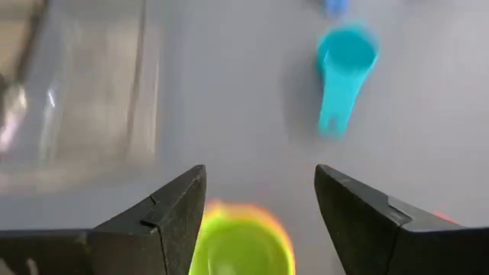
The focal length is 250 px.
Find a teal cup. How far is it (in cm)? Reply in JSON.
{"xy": [344, 69], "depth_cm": 27.8}
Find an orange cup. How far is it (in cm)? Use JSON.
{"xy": [241, 244], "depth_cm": 21.1}
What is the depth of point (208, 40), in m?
0.329
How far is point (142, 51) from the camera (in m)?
0.327
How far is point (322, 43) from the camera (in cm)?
29.3
